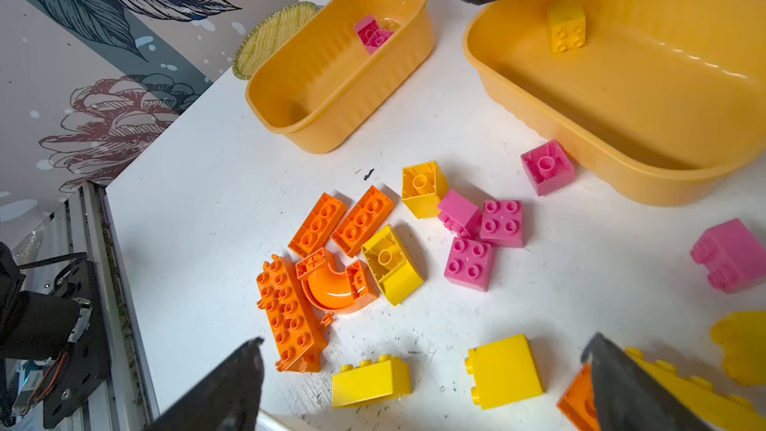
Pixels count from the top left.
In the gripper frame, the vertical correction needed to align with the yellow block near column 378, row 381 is 5.4 inches down.
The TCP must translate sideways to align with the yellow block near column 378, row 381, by 1.3 inches to the left.
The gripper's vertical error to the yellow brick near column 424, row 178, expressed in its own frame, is 2.1 inches down.
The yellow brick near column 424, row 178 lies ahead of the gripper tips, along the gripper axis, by 7.7 inches.
